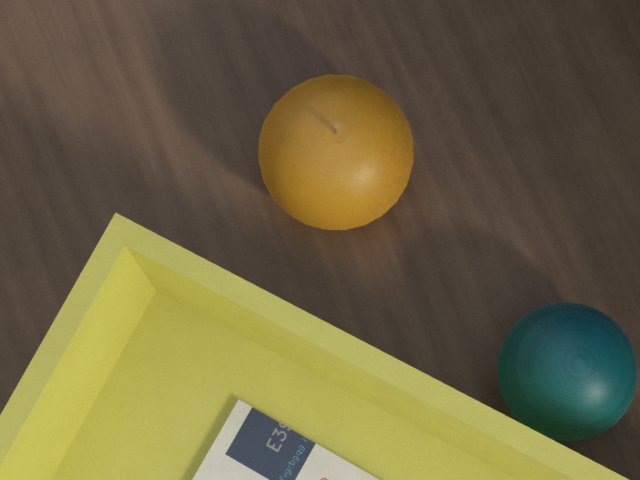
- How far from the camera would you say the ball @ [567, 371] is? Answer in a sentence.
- From the viewpoint of this photo, the ball @ [567, 371] is 646 mm away.
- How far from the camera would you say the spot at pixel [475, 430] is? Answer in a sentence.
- From the viewpoint of this photo, the spot at pixel [475, 430] is 595 mm away.
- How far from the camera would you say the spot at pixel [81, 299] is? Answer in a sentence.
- From the viewpoint of this photo, the spot at pixel [81, 299] is 598 mm away.
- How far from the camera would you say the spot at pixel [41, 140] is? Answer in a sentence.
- From the viewpoint of this photo, the spot at pixel [41, 140] is 737 mm away.
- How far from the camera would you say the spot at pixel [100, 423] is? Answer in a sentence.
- From the viewpoint of this photo, the spot at pixel [100, 423] is 704 mm away.
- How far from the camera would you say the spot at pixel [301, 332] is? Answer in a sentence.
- From the viewpoint of this photo, the spot at pixel [301, 332] is 595 mm away.
